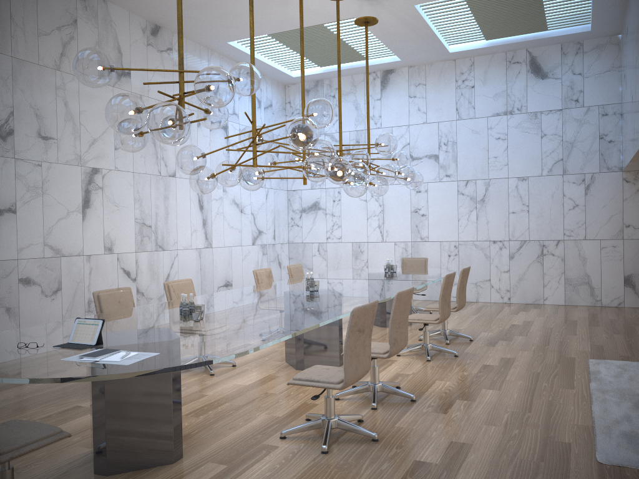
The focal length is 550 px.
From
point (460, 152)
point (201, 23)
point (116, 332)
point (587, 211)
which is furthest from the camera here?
point (460, 152)

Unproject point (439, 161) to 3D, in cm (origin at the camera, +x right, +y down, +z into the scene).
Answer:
(252, -164, 1159)

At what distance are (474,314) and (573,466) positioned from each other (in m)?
6.37

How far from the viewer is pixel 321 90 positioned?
500 inches

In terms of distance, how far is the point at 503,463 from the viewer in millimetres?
3561

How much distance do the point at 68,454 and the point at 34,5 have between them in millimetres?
5873

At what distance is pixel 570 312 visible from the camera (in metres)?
9.75

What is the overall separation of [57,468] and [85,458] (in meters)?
0.20

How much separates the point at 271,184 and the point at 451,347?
6588 millimetres

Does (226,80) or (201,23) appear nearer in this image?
(226,80)

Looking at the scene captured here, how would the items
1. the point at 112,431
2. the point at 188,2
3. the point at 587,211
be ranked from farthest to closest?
1. the point at 587,211
2. the point at 188,2
3. the point at 112,431

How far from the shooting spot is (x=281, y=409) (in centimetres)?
474

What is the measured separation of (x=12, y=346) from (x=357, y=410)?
2657mm

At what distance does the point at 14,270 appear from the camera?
22.3 feet

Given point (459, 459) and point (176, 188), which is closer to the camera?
point (459, 459)

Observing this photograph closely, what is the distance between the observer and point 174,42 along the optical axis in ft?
31.3

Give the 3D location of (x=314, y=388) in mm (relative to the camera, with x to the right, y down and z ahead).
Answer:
(-45, 1443, 5364)

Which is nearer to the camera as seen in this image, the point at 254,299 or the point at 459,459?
the point at 459,459

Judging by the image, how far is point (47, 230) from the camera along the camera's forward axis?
7.24m

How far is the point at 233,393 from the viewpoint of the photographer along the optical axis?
5255 millimetres

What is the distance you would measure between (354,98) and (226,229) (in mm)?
4218

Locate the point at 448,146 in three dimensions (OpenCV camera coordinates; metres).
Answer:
(2.69, -1.94, 11.50)

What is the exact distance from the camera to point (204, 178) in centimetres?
542
